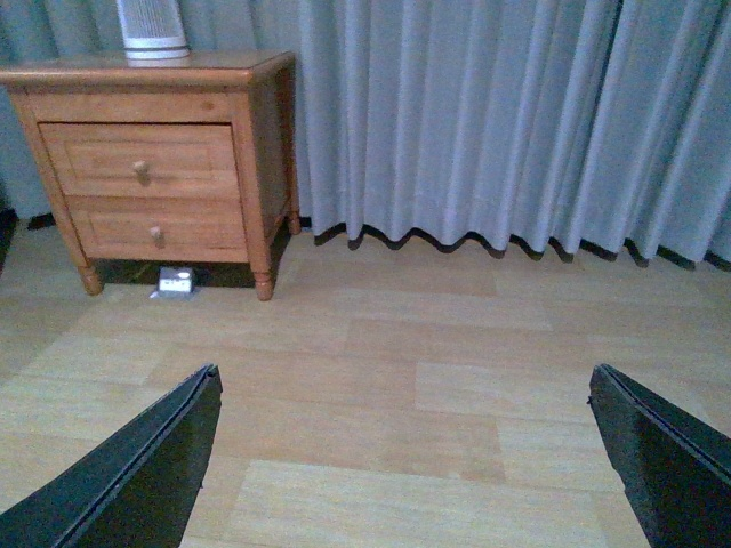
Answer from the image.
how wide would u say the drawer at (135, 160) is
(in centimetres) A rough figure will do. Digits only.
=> 14
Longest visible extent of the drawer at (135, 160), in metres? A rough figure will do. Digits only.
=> 0.36
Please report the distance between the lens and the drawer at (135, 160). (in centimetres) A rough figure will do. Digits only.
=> 87
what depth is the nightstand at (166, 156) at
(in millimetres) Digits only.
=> 861
